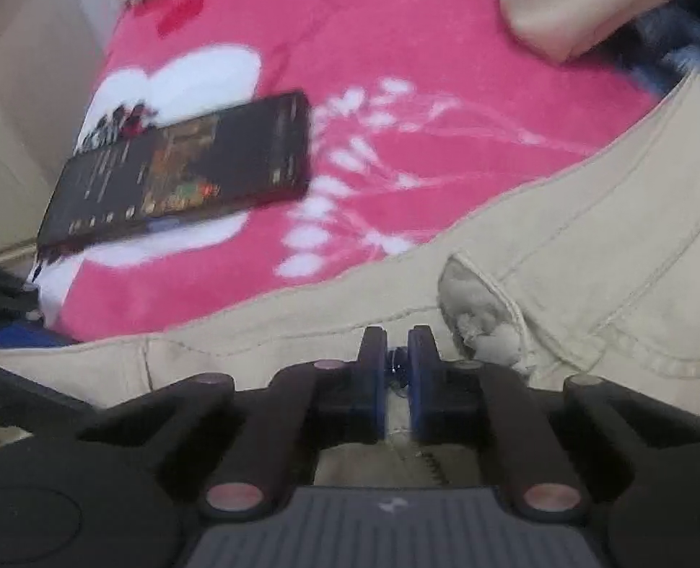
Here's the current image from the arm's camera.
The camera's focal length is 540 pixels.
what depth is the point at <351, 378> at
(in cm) Approx. 10.0 cm.
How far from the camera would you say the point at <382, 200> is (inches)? Approx. 8.3 in.
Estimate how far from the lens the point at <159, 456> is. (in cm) Approx. 6.8 cm.
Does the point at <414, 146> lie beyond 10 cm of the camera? Yep.
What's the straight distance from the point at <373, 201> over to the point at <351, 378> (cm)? Approx. 12.3 cm.
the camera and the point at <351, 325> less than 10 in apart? Yep.
